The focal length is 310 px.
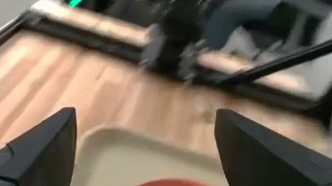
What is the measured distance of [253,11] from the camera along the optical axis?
0.319m

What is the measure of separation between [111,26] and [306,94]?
51.7 cm

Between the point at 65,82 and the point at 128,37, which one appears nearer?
the point at 65,82

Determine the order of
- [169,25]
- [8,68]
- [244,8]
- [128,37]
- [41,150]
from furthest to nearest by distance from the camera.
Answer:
[128,37] > [169,25] > [8,68] > [244,8] > [41,150]

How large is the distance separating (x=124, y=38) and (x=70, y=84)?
23.2 cm

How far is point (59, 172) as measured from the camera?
0.083 metres

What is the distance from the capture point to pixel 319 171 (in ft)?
0.233

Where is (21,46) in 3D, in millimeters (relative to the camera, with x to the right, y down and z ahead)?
(-326, -104, 664)

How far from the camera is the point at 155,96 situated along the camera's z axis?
0.664 meters

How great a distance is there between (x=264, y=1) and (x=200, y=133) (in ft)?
1.147

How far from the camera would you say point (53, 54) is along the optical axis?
26.68 inches

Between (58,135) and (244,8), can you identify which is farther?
(244,8)

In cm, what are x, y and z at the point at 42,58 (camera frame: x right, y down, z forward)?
(-27.1, -7.6, 65.6)

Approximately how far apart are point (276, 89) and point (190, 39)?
0.814 feet

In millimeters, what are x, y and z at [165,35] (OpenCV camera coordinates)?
(-3, -132, 711)

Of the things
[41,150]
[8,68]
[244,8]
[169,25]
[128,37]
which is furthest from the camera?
[128,37]

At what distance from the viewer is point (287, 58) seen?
2.266ft

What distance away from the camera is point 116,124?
56.7 cm

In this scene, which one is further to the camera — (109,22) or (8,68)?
(109,22)

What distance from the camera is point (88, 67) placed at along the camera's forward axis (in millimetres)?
680

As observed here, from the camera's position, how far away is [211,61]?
31.24 inches

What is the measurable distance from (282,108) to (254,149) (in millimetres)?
719

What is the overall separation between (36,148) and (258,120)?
66.9 cm
